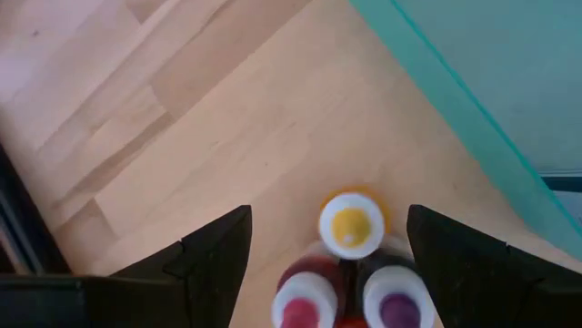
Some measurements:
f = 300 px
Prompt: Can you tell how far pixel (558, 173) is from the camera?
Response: 8 inches

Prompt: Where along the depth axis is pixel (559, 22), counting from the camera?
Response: 8 inches

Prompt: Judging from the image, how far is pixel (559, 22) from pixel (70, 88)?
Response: 16 inches

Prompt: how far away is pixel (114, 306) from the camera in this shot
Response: 2 inches

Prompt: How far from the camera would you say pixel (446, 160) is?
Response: 8 inches

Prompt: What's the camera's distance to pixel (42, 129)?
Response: 11 inches

